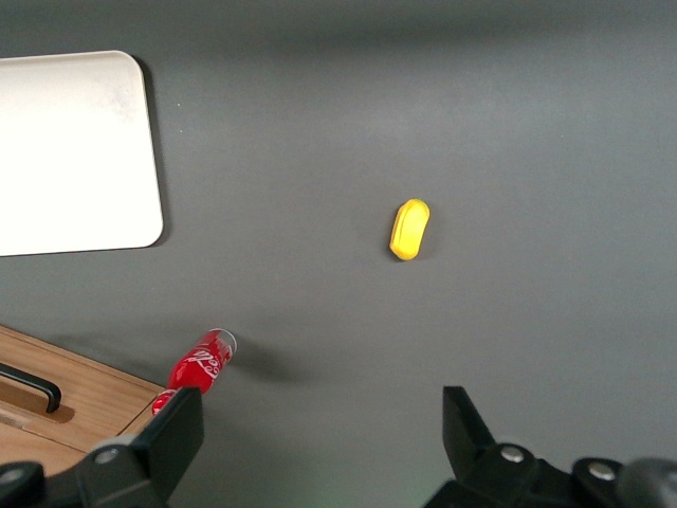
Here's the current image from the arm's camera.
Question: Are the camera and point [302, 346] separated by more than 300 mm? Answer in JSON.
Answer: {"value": true}

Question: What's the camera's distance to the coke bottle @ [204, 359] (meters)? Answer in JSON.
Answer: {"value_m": 0.524}

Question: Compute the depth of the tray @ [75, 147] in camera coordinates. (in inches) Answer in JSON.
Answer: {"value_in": 22.4}

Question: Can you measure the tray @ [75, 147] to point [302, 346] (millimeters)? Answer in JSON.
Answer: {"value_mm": 432}

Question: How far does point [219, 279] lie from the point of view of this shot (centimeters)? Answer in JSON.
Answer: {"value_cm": 60.6}

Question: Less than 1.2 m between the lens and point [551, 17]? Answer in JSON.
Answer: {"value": true}

